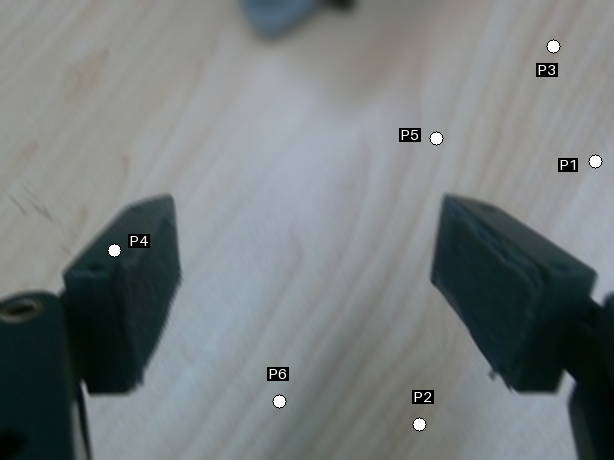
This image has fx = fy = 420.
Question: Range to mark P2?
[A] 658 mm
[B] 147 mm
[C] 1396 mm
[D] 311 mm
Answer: B

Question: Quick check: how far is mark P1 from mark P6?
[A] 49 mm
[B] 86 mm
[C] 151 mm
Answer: C

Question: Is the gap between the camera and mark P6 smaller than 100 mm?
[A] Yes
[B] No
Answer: B

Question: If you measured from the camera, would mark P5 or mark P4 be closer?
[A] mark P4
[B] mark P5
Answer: A

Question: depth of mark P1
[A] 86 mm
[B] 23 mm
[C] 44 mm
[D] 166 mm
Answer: D

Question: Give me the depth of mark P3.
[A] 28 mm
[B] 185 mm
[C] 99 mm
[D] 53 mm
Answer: B

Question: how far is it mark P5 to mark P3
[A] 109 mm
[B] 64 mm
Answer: B

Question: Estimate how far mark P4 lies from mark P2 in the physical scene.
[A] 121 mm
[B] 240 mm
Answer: A

